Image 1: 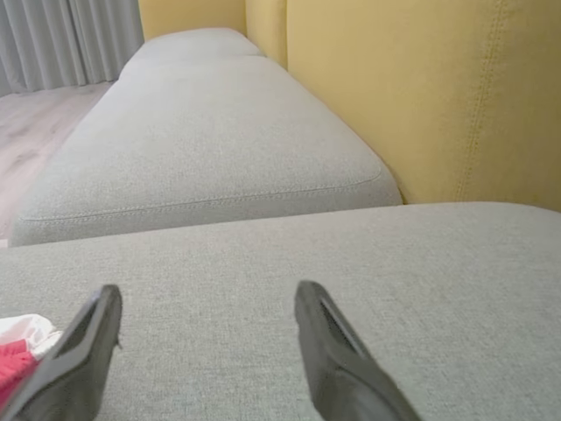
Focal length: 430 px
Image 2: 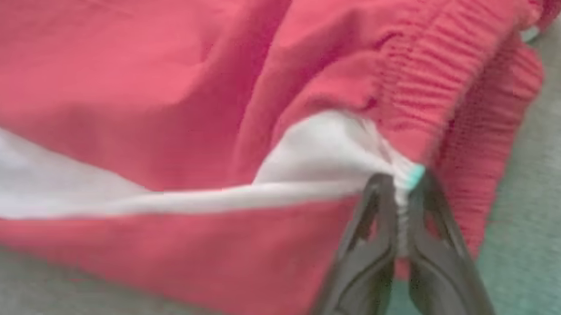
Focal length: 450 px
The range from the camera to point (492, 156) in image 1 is 546 millimeters.
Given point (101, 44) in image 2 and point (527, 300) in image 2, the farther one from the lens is point (101, 44) in image 2.
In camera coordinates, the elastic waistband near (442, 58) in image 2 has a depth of 97 millimeters.
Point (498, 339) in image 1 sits 269 millimeters from the camera.
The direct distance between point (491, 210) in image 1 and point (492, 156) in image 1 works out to 116 millimeters.
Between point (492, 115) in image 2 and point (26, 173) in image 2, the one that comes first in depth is point (492, 115) in image 2.
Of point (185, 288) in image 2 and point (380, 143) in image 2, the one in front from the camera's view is point (380, 143) in image 2.
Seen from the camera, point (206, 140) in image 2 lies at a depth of 147 millimeters.
